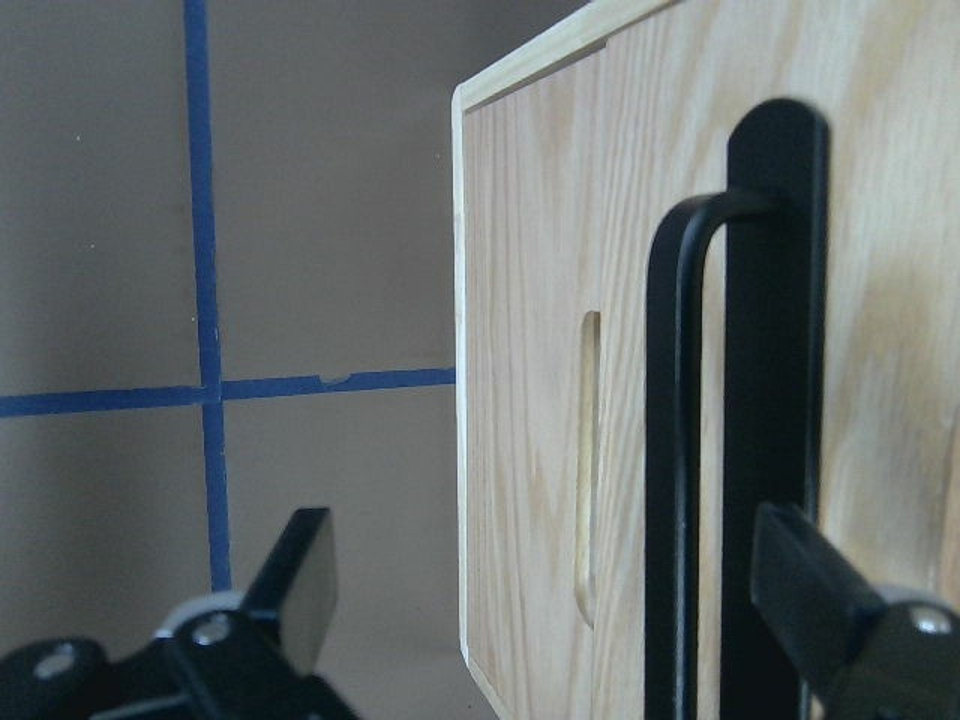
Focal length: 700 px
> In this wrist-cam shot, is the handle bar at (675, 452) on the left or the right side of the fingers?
From what I can see, right.
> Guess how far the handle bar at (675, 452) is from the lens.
152 millimeters from the camera.
